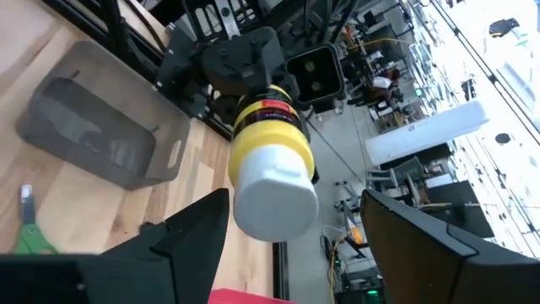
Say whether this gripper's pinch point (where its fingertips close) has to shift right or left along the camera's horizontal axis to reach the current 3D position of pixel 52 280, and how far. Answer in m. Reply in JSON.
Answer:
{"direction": "left", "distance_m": 0.039}

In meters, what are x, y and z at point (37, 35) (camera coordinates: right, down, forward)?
(-0.337, -0.172, 0.395)

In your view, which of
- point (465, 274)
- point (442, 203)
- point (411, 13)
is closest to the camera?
point (465, 274)

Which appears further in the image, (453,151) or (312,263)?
(453,151)

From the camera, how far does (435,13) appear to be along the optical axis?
505.5 centimetres

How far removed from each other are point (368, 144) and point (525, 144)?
2.220m

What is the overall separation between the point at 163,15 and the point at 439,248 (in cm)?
73.8

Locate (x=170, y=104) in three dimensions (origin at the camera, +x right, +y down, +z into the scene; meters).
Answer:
(-0.173, -0.085, 0.473)

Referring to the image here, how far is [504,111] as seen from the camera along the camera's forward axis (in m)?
4.242

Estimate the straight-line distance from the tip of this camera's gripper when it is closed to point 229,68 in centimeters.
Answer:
12.4

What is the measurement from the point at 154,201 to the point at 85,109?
0.581 ft

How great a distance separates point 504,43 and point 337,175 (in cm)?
344.2

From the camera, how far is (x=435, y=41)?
4.990m

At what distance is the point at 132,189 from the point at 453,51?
589.5 cm

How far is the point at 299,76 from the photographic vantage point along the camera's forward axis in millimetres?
253

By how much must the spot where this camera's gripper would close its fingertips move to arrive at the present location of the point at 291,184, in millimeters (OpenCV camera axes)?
(-4, -9, -27)

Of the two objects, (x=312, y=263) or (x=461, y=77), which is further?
(x=461, y=77)

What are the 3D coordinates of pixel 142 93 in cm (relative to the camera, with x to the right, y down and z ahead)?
(-21.6, -10.2, 46.2)

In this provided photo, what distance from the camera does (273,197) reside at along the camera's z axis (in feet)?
0.275

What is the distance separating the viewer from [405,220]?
7.7cm

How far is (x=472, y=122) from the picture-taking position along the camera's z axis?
440.8cm

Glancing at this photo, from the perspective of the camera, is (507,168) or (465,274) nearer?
(465,274)

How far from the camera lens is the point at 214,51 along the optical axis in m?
0.206

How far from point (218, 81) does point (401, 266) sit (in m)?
0.170

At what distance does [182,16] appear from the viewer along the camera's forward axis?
2.205 ft

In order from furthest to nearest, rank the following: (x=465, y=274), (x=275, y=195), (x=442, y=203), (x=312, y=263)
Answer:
(x=442, y=203)
(x=312, y=263)
(x=275, y=195)
(x=465, y=274)

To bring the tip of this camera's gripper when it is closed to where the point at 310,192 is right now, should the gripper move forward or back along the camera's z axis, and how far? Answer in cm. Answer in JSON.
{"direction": "back", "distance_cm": 2.6}
